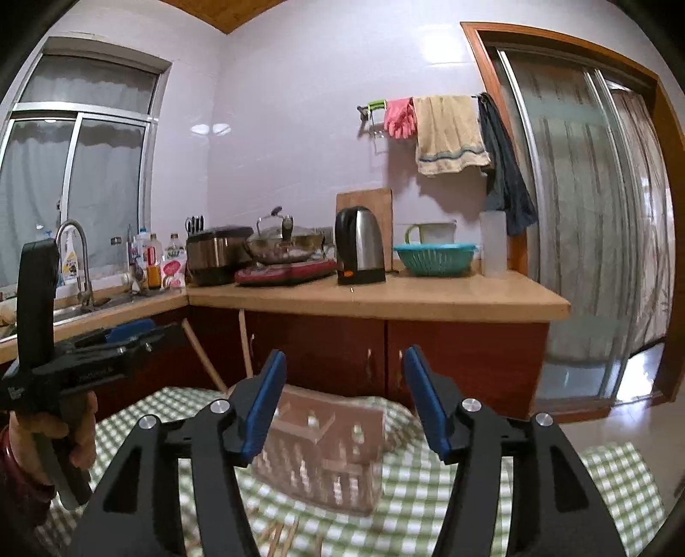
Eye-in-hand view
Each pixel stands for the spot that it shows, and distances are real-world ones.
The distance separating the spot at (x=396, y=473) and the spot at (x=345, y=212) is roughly 63.2 cm.
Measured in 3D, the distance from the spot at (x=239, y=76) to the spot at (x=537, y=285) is 206.2 cm.
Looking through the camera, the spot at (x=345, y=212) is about 71.2 cm away.
